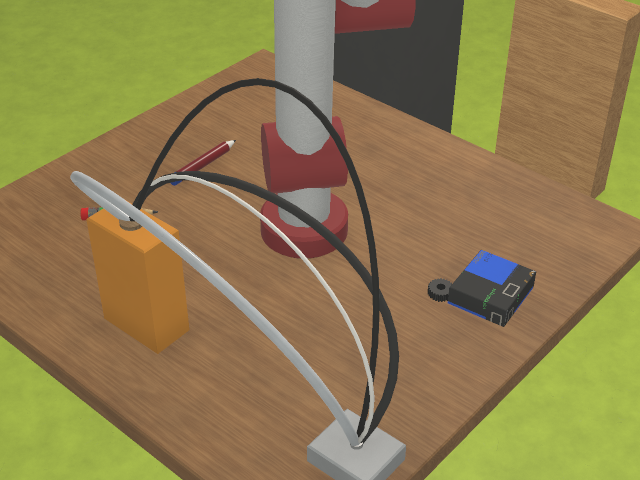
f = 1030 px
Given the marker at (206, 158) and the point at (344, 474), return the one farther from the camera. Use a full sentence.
Of the two, the marker at (206, 158) and the point at (344, 474), the farther is the marker at (206, 158).
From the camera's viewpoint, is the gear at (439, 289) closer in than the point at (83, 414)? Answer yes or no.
Yes.
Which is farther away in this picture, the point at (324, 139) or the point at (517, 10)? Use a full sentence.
Of the point at (324, 139) and the point at (517, 10), the more remote from the camera is the point at (517, 10).
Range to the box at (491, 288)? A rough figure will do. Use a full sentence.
Along the camera's viewing axis, the box at (491, 288) is 1.2 metres out.
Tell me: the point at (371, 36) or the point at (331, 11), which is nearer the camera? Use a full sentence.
For the point at (371, 36) versus the point at (331, 11), closer to the camera is the point at (331, 11).
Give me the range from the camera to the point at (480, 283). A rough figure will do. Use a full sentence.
The camera is separated from the point at (480, 283) by 1.2 metres.
